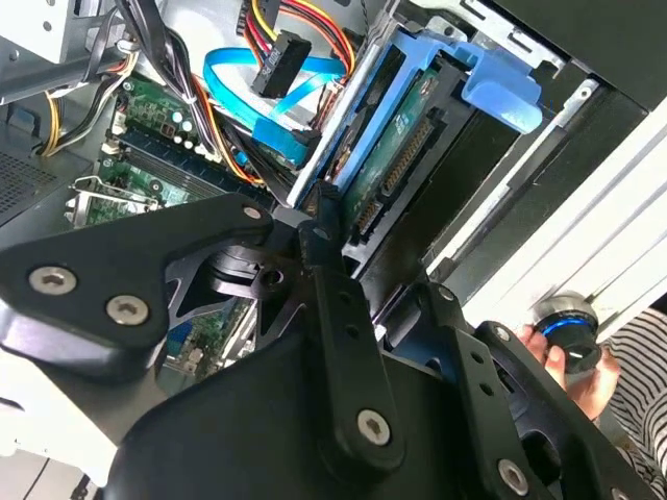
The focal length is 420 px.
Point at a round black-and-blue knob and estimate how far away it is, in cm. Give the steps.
Position in the image: (562, 326)
Edges: (549, 297), (593, 366)
Size in the image = sqrt((593 - 549)^2 + (366 - 297)^2) = 82 px
Physical size ≈ 7.6 cm
Distance = focal length * physical size / size in the image = 420 * 7.6 / 82 = 38.9 cm
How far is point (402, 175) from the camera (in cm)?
12.2
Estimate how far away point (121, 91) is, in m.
0.32
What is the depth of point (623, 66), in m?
0.15
